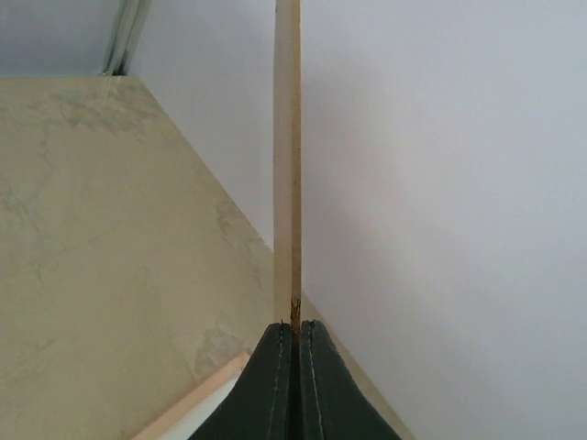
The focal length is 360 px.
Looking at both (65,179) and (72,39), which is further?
(72,39)

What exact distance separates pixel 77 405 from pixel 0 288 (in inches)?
5.51

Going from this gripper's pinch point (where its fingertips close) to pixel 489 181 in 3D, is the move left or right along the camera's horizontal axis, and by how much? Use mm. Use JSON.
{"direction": "right", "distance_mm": 206}

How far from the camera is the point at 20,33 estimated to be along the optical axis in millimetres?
502

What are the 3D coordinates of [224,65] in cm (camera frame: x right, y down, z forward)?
(-10.2, -22.5, 52.6)

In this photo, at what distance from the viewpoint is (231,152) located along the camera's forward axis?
0.575 m

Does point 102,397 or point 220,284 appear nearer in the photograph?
point 102,397

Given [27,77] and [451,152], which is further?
[27,77]

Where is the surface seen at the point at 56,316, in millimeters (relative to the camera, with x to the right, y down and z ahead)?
(-246, 102, 368)

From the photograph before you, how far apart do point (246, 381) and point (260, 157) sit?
19.55 inches

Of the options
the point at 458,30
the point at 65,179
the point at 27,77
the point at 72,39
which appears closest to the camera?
the point at 458,30

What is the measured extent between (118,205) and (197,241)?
11.6 cm

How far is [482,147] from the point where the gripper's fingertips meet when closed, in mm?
353

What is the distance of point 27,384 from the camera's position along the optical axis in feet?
1.070

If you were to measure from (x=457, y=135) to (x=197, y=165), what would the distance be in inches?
15.94

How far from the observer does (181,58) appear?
1.871 feet

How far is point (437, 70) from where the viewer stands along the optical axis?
36.9cm

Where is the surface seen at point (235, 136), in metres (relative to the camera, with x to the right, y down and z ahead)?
(-0.091, -0.128, 0.560)

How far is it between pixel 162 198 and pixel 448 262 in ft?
1.311

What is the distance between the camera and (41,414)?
32.1cm

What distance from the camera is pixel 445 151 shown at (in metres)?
0.392

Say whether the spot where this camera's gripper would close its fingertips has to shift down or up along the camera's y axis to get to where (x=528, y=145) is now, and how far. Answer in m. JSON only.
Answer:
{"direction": "up", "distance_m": 0.104}

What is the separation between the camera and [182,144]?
61.2 centimetres

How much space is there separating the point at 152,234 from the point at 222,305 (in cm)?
13.5

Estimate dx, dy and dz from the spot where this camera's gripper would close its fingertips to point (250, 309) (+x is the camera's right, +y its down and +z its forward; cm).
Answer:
(-6.1, 9.6, 41.2)

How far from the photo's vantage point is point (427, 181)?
41.4 cm

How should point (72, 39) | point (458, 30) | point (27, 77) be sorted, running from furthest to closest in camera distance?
1. point (72, 39)
2. point (27, 77)
3. point (458, 30)
